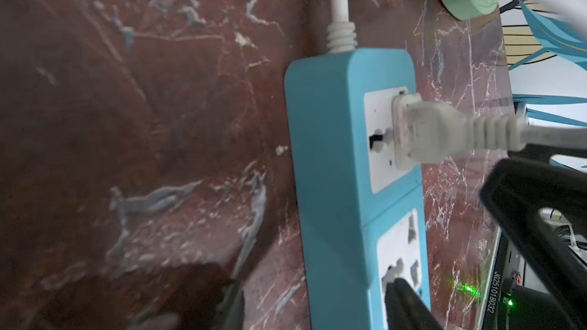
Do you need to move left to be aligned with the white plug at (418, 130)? No.
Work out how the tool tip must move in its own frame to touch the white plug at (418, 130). Right: 1.6 in / up: 1.4 in / forward: 1.4 in.
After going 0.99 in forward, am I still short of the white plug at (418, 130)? Yes.
